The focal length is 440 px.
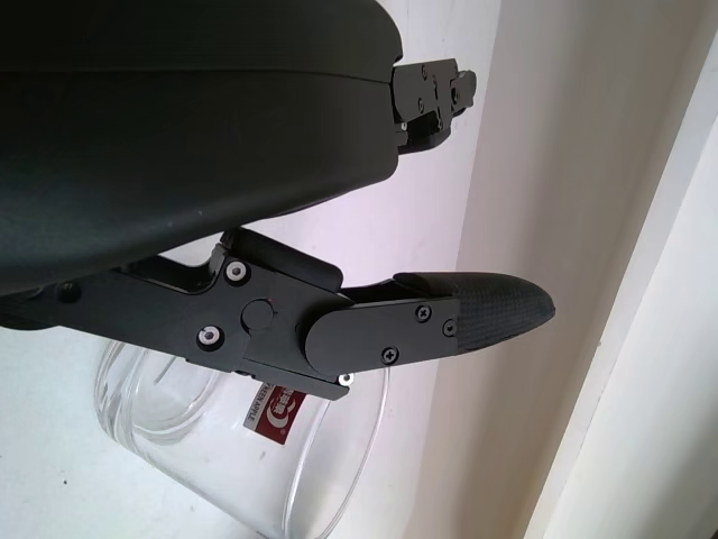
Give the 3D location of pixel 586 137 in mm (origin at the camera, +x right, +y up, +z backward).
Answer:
(138, 78, -265)

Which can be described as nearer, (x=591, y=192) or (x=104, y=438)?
(x=104, y=438)

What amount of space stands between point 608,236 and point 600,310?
1.89 inches

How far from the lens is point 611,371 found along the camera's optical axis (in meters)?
0.284

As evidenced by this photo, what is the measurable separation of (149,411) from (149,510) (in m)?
0.045

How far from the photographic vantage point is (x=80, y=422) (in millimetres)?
126

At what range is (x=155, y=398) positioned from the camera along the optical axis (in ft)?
0.451

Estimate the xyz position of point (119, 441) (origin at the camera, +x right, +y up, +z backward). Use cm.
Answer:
(-7.4, -5.4, -13.5)

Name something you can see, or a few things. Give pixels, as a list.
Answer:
- cup [202, 448]

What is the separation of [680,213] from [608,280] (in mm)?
54

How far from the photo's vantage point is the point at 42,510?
0.124 metres

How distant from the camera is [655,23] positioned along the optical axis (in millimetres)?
232

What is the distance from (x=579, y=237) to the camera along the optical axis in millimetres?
281

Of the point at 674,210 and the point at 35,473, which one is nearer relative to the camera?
the point at 35,473

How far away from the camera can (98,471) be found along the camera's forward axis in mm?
135

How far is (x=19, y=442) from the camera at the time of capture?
0.376 feet
